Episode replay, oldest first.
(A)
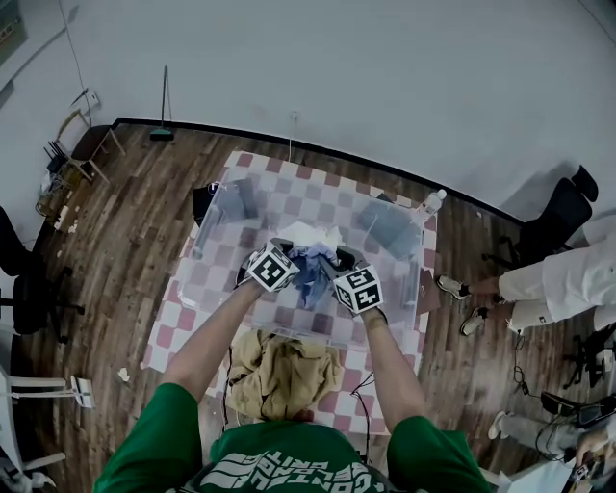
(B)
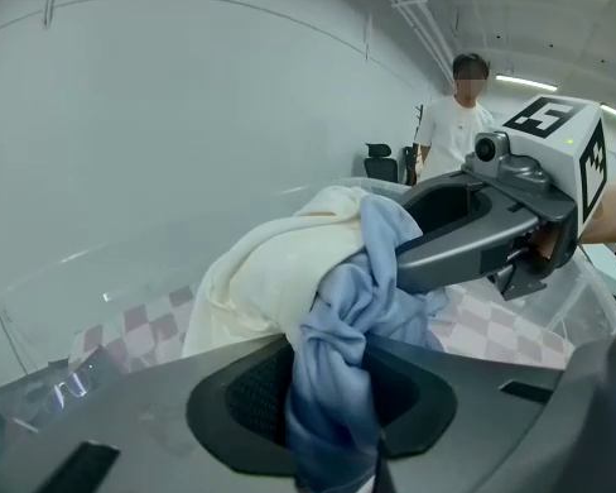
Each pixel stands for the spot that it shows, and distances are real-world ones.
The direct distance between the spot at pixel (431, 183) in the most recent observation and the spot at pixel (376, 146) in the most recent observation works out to 2.1 m.
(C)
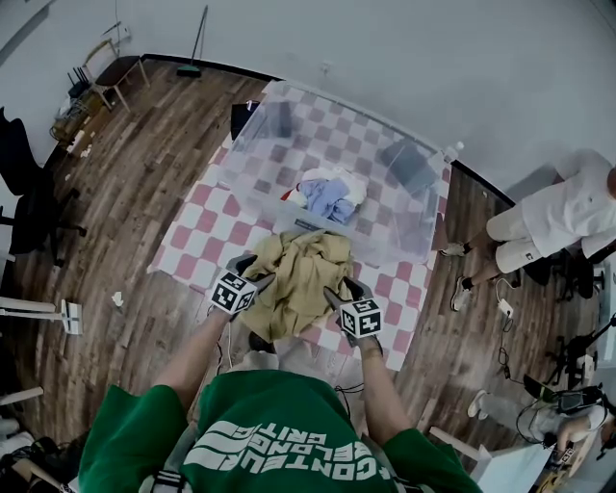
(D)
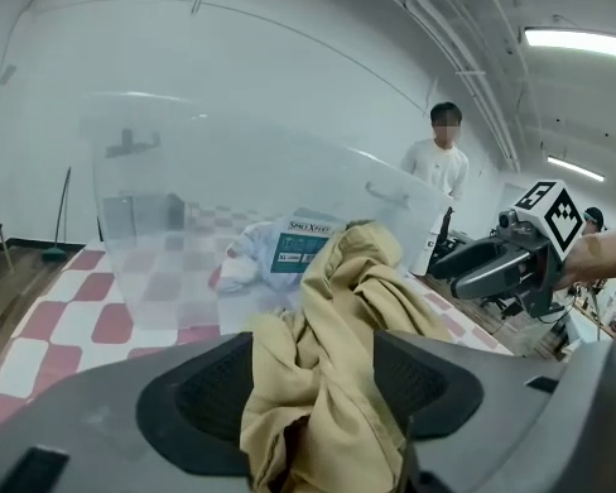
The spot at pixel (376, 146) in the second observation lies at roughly 1.8 m from the camera.
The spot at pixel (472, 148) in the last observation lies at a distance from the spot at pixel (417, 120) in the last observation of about 1.8 m.
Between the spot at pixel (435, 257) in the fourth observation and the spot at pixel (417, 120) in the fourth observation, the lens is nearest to the spot at pixel (417, 120) in the fourth observation.
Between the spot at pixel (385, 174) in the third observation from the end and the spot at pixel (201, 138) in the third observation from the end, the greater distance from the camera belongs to the spot at pixel (385, 174) in the third observation from the end.
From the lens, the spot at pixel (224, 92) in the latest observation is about 1.1 m away.
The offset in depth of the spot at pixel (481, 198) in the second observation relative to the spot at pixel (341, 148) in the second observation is -1.7 m.
